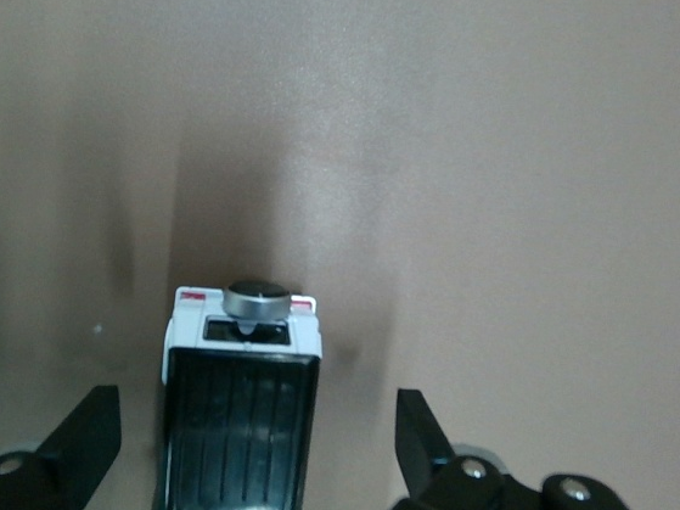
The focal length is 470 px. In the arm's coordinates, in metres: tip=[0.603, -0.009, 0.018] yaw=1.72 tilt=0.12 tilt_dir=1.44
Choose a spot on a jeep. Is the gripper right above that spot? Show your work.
Jeep: pixel (241, 421)
Where the gripper would land: (262, 400)
Error right in the image ≈ -0.007 m
Error up in the image ≈ 0.011 m (measured in the arm's xy plane; from this camera angle, the point appears below the landing spot)
Image right, in the arm's axes = (cos(yaw), sin(yaw)) = (cos(1.72), sin(1.72)) = (-0.149, 0.989)
Image up, in the arm's axes = (-sin(yaw), cos(yaw)) = (-0.989, -0.149)
Move = error right * image right + error up * image up = -0.007 * (-0.149, 0.989) + 0.011 * (-0.989, -0.149) = (-0.010, -0.009) m
Goal = tip + move = (0.603, -0.009) + (-0.010, -0.009) = (0.593, -0.018) m
Length of the move = sqrt((-0.010)^2 + (-0.009)^2) = 0.013 m
Lined up (within 0.02 m)? 0.013 < 0.02, so yes
